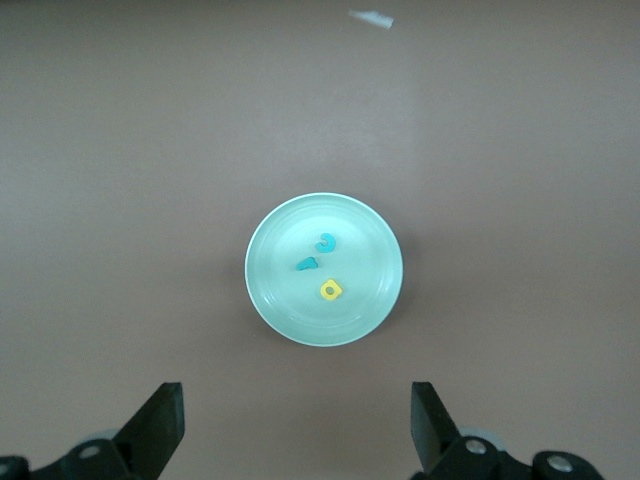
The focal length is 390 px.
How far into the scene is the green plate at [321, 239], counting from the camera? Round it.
50 centimeters or so.
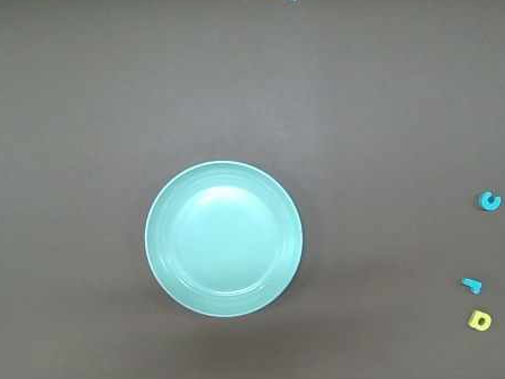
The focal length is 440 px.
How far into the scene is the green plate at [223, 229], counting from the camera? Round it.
56 centimeters or so.
